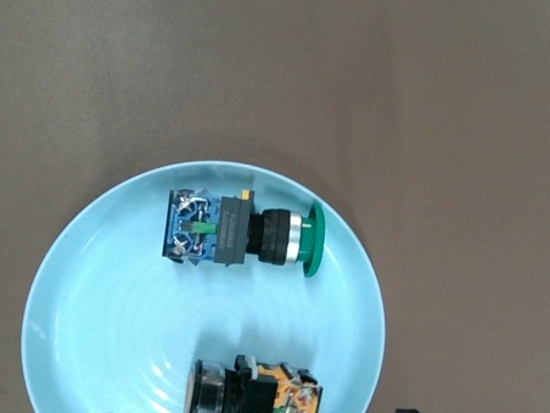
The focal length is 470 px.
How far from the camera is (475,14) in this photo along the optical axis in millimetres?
283

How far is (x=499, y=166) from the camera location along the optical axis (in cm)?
28.4

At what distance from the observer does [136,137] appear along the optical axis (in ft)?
0.83

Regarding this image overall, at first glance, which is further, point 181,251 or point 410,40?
point 410,40

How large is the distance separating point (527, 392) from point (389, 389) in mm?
93

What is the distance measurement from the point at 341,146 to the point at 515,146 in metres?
0.11

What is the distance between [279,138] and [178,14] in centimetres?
8.3

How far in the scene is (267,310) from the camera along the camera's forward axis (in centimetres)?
26.0

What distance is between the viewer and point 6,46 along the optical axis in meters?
0.24

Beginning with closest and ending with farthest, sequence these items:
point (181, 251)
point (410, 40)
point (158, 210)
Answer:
point (181, 251) < point (158, 210) < point (410, 40)

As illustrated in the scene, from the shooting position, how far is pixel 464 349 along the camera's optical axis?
27.9 cm

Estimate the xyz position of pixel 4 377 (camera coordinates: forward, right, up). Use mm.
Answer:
(239, -140, -88)

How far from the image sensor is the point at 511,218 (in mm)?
285

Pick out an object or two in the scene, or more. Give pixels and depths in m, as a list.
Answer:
- orange switch [254,400]: 0.231 m

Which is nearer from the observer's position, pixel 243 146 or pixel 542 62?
pixel 243 146

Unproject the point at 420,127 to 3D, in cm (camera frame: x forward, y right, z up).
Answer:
(27.7, 8.5, 4.6)

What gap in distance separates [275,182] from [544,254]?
0.18 m

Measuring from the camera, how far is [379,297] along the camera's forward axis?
253mm
